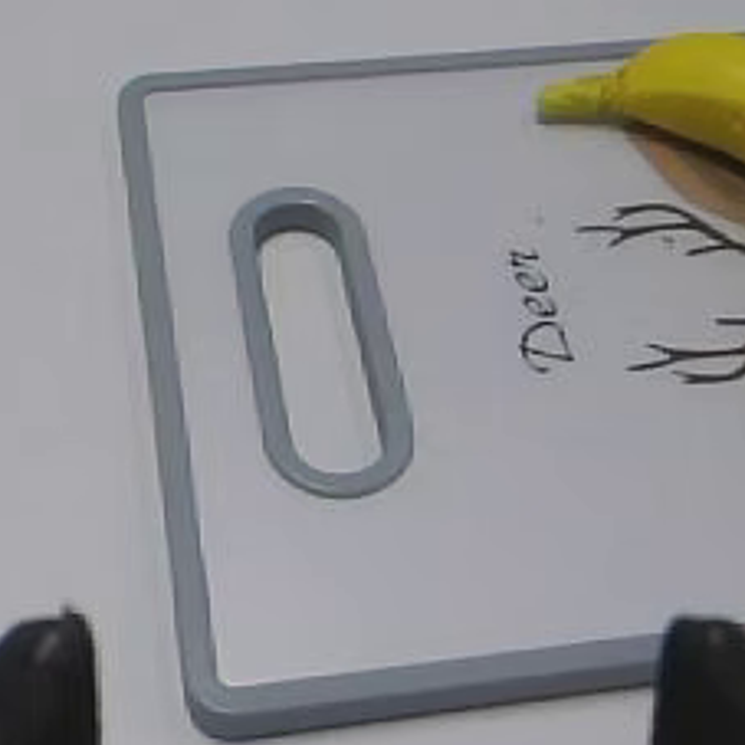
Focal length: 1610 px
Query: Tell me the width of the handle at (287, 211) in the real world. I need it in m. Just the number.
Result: 0.04
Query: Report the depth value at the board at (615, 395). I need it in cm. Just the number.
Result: 43
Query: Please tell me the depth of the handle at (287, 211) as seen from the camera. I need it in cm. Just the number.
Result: 48
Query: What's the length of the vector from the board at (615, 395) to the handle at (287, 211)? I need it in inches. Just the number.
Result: 4
